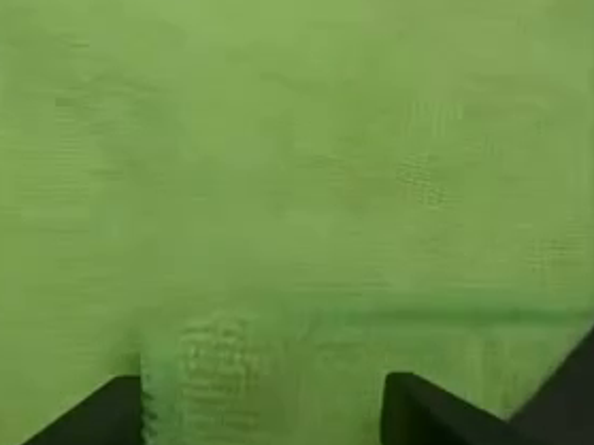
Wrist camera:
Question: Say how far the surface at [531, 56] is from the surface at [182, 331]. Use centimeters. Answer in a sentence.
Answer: The Euclidean distance from the surface at [531, 56] to the surface at [182, 331] measures 11.3 centimeters.

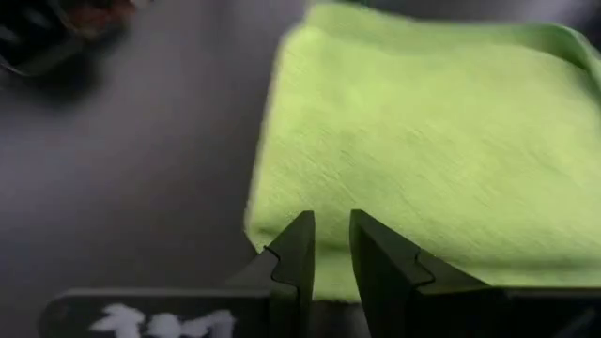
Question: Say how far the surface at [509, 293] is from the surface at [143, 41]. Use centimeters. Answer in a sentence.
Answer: The Euclidean distance from the surface at [509, 293] to the surface at [143, 41] measures 23.6 centimeters.

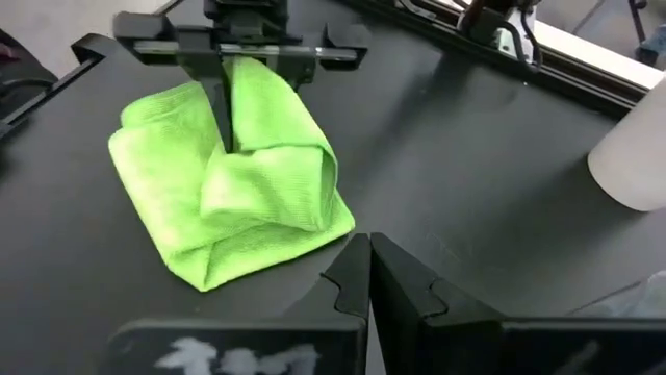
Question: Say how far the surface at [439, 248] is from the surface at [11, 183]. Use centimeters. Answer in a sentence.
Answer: The Euclidean distance from the surface at [439, 248] to the surface at [11, 183] measures 35.5 centimeters.

